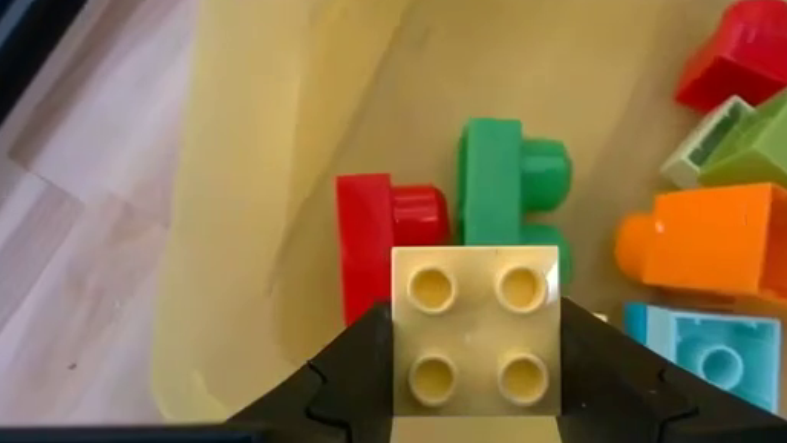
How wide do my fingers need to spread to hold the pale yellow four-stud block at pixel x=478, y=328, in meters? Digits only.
0.031
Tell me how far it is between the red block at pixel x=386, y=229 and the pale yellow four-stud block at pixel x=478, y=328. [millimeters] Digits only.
85
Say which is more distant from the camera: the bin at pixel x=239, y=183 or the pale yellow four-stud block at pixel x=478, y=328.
bin
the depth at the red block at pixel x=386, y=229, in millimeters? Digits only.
171
